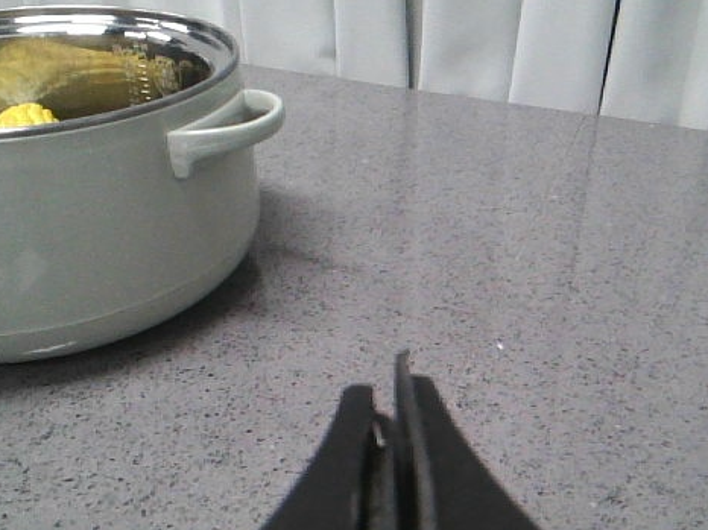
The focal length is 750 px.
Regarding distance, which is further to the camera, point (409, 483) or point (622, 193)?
point (622, 193)

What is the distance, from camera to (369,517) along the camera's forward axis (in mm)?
80

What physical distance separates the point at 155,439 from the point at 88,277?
84mm

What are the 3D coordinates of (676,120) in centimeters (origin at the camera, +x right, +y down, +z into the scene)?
(31.8, -14.2, 72.8)

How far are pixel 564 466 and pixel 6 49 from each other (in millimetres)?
434

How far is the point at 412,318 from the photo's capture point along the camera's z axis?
17.42 inches

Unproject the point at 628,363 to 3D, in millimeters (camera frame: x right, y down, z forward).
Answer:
(150, 54, 409)

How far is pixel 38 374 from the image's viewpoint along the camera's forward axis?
0.398m

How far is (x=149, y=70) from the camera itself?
0.509 meters

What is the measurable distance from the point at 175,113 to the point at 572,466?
249 millimetres

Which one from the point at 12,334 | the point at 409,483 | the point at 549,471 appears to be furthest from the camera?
the point at 12,334

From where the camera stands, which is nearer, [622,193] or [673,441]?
[673,441]

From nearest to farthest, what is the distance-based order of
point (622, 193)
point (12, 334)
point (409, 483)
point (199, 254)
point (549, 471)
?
point (409, 483)
point (549, 471)
point (12, 334)
point (199, 254)
point (622, 193)

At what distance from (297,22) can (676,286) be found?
0.527 meters

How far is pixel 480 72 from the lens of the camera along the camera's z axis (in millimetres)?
784

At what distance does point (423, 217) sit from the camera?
1.811 feet

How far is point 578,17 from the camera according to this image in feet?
2.320

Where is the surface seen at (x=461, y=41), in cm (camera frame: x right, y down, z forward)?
(11.2, -23.4, 77.2)

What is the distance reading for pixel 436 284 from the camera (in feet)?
1.558

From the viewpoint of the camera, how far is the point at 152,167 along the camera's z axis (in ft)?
1.191

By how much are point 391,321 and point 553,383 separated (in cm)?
10.0

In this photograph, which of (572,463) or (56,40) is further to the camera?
(56,40)

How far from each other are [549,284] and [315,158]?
9.95 inches
